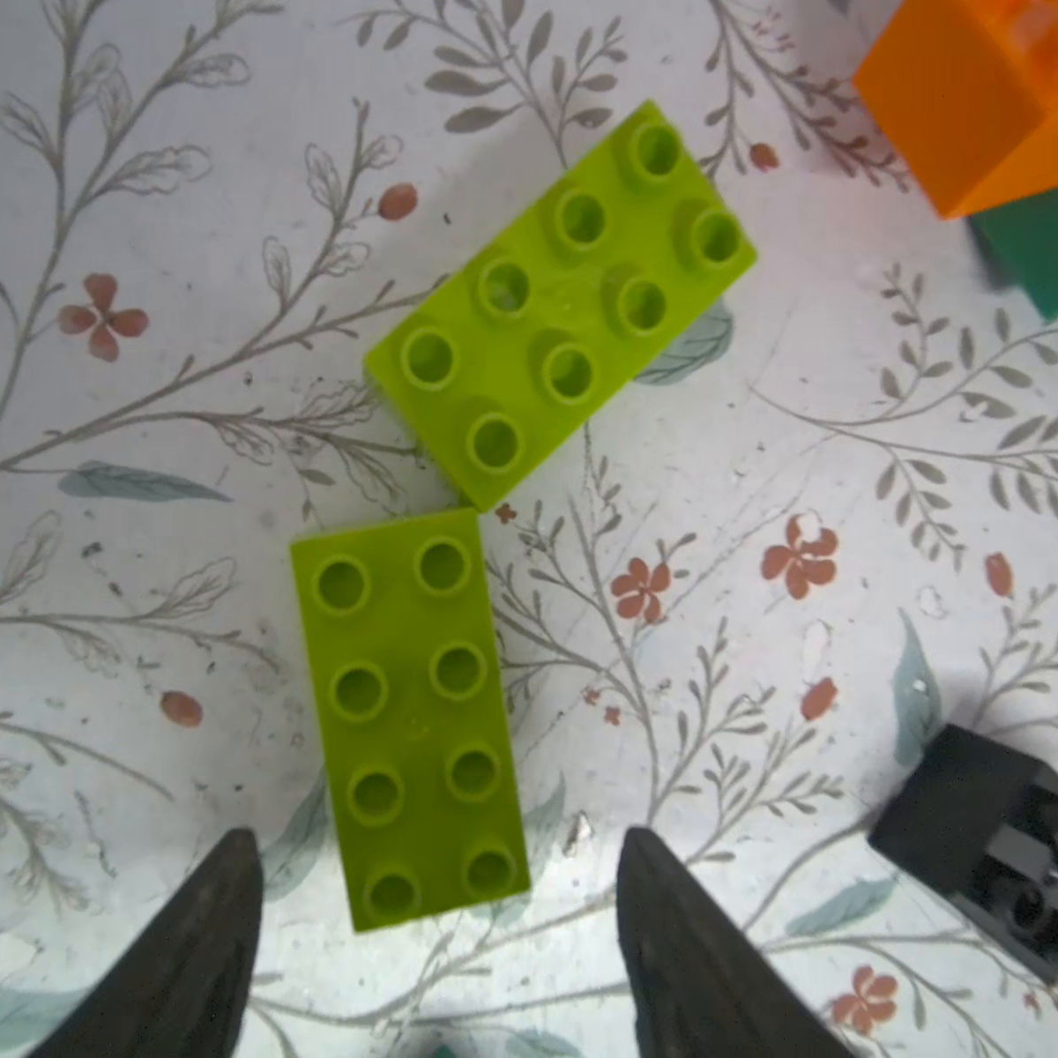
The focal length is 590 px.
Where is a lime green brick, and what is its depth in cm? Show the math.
Location: (549, 321)
Endpoints: (420, 438), (705, 179)
Span in the image = sqrt((705 - 420)^2 + (438 - 179)^2) = 385 px
Actual span: about 6.2 cm
Depth = focal length * actual span / span in the image = 590 * 6.2 / 385 = 9.5 cm
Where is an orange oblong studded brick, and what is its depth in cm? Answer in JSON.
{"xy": [1019, 97], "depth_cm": 8.5}
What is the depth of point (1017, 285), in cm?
12.2
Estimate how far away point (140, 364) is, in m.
0.104
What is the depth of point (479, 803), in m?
0.097
